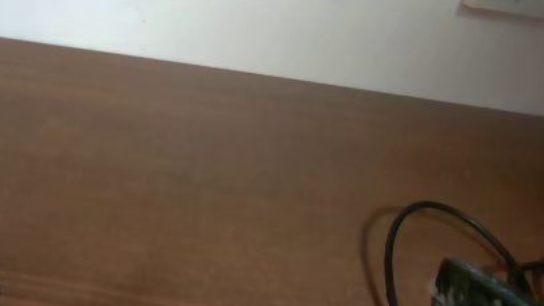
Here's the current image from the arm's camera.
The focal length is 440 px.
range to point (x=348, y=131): 543 millimetres
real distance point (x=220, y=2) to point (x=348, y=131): 241 millimetres
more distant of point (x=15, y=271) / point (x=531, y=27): point (x=531, y=27)
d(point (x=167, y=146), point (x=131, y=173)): 58 millimetres
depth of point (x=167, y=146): 433 millimetres
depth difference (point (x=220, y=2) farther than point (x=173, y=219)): 226 millimetres
